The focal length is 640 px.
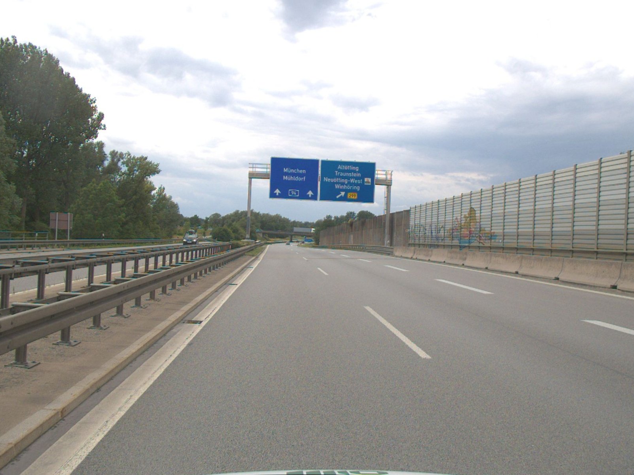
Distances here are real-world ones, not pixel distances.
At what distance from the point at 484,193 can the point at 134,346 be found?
104 feet

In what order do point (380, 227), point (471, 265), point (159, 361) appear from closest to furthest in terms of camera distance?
point (159, 361) < point (471, 265) < point (380, 227)

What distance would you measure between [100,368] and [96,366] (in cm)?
9

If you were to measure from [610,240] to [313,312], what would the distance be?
1450cm

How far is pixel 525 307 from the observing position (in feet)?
48.6

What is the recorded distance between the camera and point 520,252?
31468 mm

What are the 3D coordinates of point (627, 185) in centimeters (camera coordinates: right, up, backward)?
(1060, 171, -2205)

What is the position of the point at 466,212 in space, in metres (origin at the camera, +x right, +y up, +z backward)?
(9.49, 1.53, -40.94)

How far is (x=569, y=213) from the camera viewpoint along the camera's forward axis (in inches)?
1040

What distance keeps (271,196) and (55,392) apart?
62770 mm

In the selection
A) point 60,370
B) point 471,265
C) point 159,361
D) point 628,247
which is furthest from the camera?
point 471,265

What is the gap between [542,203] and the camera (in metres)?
29.1

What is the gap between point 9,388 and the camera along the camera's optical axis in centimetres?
572

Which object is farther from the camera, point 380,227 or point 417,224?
point 380,227

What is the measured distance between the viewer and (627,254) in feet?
71.9

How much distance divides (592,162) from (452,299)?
11563 millimetres

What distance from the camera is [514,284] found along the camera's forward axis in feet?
73.5

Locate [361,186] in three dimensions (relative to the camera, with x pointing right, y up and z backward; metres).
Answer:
(4.75, 5.26, -68.99)

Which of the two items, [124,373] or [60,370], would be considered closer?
[60,370]

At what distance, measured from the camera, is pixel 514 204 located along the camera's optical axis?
3264 centimetres

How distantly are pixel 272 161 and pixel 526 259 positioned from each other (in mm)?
43917

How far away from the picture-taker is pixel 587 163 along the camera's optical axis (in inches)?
984
